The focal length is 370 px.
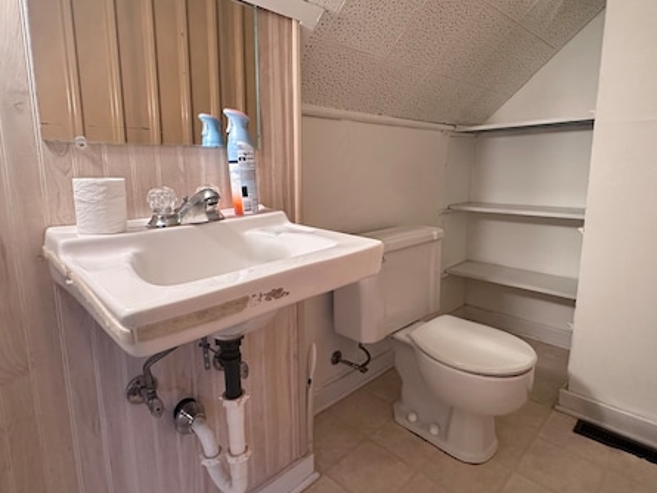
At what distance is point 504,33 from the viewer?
1.56 m

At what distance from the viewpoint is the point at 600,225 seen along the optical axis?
143 cm

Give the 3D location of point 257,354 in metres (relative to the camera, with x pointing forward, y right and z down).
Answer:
(1.12, -0.21, 0.32)

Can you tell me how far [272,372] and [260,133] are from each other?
2.35 ft

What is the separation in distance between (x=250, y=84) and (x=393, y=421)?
4.71 ft

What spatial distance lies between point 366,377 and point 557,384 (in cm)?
94

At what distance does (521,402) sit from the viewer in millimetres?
1294

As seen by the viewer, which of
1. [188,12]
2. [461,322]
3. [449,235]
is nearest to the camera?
[188,12]

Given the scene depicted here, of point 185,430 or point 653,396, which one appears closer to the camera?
point 185,430

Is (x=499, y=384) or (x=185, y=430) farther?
(x=499, y=384)

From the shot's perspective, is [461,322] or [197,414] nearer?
[197,414]

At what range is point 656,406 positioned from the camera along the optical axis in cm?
143

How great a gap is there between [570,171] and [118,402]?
223 cm

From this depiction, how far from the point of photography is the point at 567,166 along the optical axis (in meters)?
1.98

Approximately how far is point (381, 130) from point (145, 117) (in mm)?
1133

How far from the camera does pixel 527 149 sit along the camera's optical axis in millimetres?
2110

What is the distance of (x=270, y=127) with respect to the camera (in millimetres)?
1071

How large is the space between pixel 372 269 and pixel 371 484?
925 millimetres

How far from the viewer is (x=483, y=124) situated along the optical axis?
2178mm

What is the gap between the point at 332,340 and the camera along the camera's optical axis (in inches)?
66.3

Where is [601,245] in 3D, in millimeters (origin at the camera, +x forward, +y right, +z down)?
(1444, 1075, -7)

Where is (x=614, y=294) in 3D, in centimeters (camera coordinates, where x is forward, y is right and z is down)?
(144, 112, 18)

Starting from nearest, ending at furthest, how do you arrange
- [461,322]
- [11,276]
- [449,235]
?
1. [11,276]
2. [461,322]
3. [449,235]
